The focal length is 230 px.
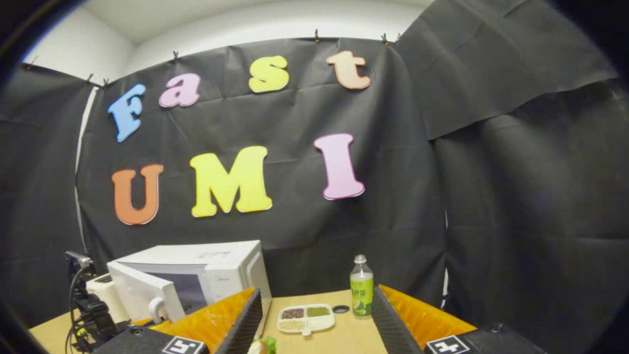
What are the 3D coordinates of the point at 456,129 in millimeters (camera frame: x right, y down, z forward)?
(514, -211, 697)

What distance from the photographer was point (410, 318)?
88 millimetres

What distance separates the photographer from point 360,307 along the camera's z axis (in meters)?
0.489

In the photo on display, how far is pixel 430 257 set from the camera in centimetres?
81.8

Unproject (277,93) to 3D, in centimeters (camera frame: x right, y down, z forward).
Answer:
(-16.5, -43.5, 97.1)

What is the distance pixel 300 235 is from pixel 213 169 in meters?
0.475

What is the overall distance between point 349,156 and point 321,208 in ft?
0.869

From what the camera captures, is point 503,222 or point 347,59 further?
point 347,59

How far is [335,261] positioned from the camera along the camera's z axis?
0.826 m

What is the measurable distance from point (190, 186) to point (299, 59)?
34.00 inches

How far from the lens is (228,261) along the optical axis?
0.463 m

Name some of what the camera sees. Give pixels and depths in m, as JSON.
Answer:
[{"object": "microwave oven", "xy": [193, 278], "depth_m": 0.439}]

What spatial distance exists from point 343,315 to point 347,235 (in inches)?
14.54

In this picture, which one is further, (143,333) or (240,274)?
(240,274)

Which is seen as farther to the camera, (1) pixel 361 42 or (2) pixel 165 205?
(1) pixel 361 42

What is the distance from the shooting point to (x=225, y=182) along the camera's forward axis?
88.3 cm

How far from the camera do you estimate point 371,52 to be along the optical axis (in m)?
1.018

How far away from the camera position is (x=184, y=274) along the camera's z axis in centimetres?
43.7
